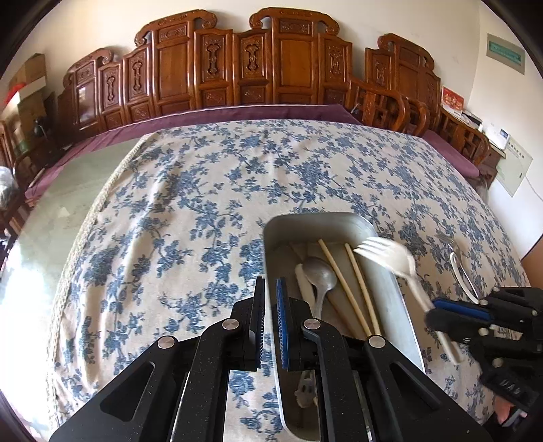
Tell me the distance from the viewpoint to the point at (x=124, y=281). I need it in mm. 207 millimeters
I'd like the distance from the camera to the point at (x=280, y=213). I need it in mm. 292 millimeters
Along the viewing direction, how far away is the point at (x=361, y=146) in mm? 455 millimeters
Can you tell how far the point at (x=380, y=92) is from the camera in mm? 688 millimeters
Of the point at (x=283, y=402) and the point at (x=343, y=64), which is a longer way from the camera? The point at (x=343, y=64)
I'm checking: the point at (x=224, y=363) further than 100 millimeters from the camera? Answer yes or no. No
